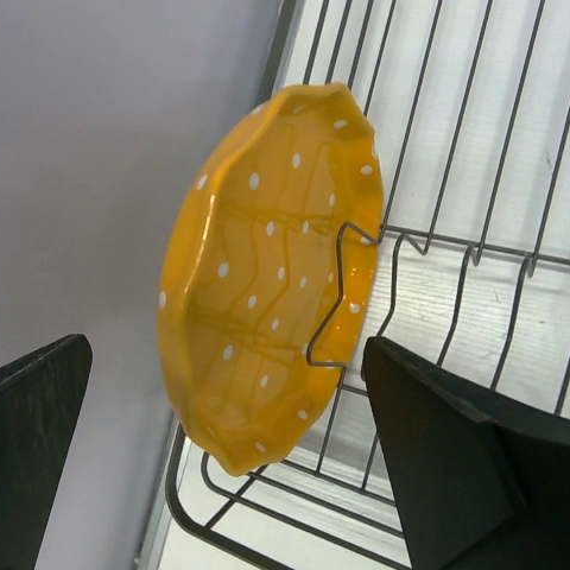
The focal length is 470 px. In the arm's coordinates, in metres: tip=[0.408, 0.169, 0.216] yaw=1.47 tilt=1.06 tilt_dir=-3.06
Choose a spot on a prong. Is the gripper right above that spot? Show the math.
Prong: pixel (340, 267)
Where the gripper would land: (302, 352)
Gap right in the image ≈ 0.024 m
Gap up in the image ≈ 0.050 m
Image right, in the arm's axes = (cos(yaw), sin(yaw)) = (cos(1.47), sin(1.47)) = (0.101, 0.995)
Image up, in the arm's axes = (-sin(yaw), cos(yaw)) = (-0.995, 0.101)
Move = gap right × image right + gap up × image up = 0.024 × (0.101, 0.995) + 0.050 × (-0.995, 0.101) = (-0.047, 0.029) m
Target = tip + move = (0.408, 0.169) + (-0.047, 0.029) = (0.361, 0.198) m
Distance to move = √((-0.047)² + 0.029²) = 0.055 m
Lined up (within 0.02 m)? 0.055 ≥ 0.02, so no
